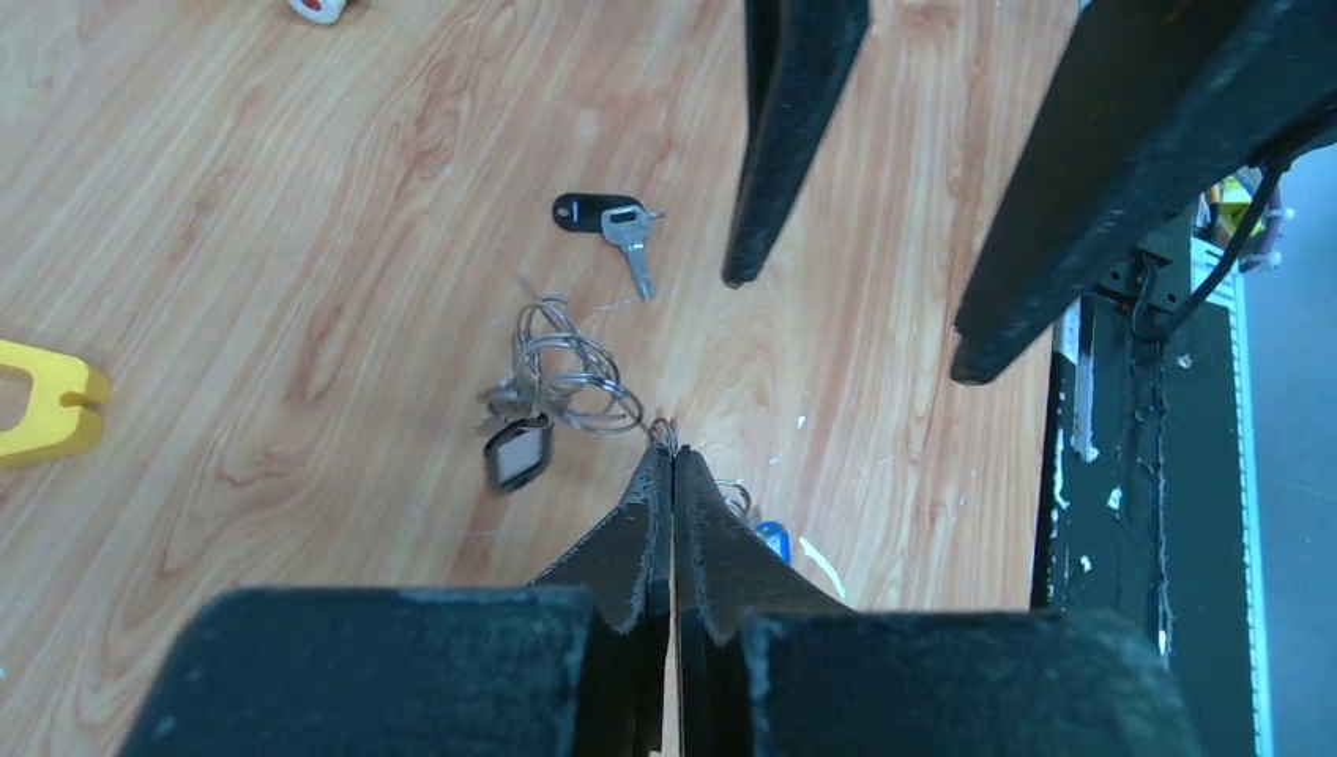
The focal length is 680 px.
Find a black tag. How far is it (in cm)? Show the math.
Location: (517, 450)
Opposite edges: (486, 464), (550, 446)
Apparent size = √((550 - 486)² + (464 - 446)²) = 66 px
Actual size ≈ 2.9 cm
Distance = focal length · actual size / apparent size = 680 · 2.9 / 66 = 29.9 cm
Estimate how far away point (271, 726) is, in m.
0.03
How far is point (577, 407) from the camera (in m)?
0.32
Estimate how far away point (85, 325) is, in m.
0.29
